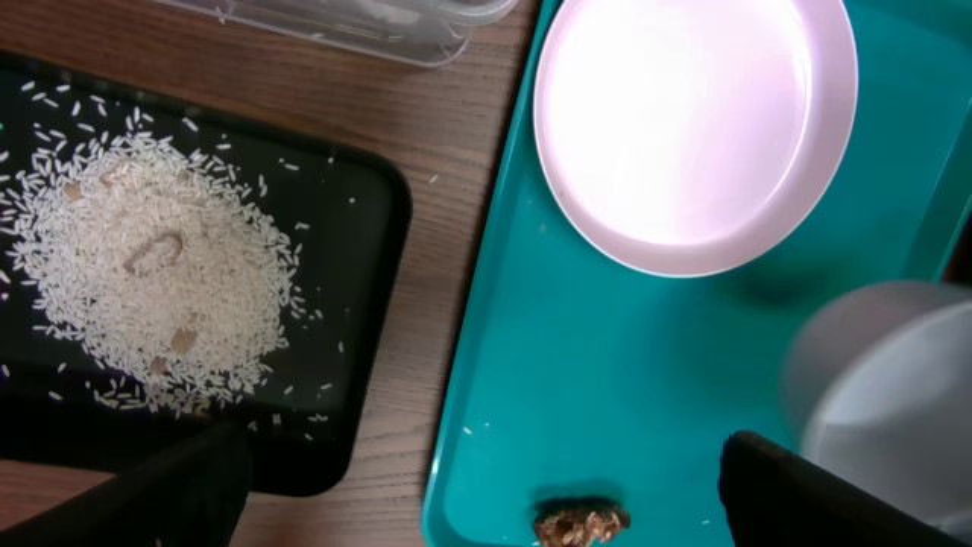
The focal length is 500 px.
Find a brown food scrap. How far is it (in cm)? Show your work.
Pixel: (574, 523)
Edge pixels: (535, 522), (629, 522)
Span in the image = 629 − 535 = 94 px
Physical span ≈ 6.5 cm
Depth = focal length × physical span ÷ span in the image = 500 × 6.5 ÷ 94 = 34.6 cm
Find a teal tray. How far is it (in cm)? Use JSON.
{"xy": [618, 362], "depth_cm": 31.7}
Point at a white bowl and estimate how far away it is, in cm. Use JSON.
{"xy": [696, 96], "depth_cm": 28.0}
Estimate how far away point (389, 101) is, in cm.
26.1
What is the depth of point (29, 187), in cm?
24.1
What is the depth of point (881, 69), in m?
0.30
